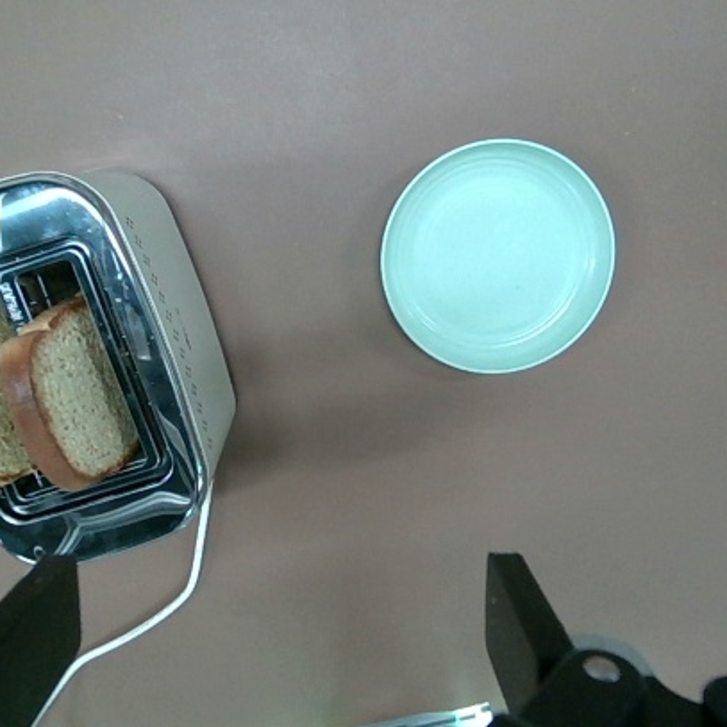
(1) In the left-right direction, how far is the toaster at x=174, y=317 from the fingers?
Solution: Left by 9.6 cm
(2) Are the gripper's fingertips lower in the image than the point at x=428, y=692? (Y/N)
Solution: N
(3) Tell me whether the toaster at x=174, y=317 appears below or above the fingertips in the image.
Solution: Above
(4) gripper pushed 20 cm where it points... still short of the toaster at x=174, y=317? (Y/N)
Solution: Y
